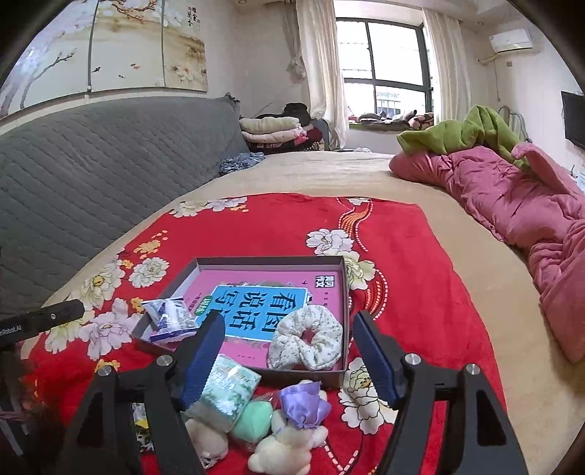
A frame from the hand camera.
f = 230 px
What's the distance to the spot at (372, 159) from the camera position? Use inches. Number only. 52.1
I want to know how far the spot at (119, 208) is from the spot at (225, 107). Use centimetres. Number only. 129.1
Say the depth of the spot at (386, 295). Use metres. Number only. 0.330
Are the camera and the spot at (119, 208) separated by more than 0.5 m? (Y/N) Y
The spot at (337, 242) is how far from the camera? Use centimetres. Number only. 47.9
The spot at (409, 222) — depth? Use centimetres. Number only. 51.2
